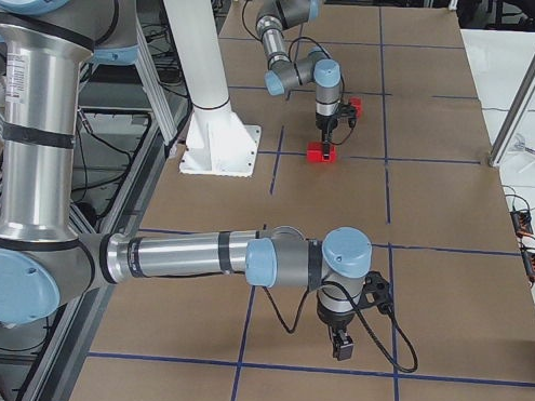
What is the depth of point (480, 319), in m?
1.10
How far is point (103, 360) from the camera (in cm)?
102.7
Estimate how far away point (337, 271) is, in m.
0.60
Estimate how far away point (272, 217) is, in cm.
130.5
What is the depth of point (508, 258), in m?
1.21
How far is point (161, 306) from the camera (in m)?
1.12
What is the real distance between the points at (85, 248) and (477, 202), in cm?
116.1
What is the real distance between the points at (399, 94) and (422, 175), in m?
0.49
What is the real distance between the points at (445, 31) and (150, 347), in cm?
199.1
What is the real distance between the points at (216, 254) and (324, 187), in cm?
73.3
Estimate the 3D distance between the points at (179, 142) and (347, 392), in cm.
105.4
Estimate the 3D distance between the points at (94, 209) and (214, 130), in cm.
132.8
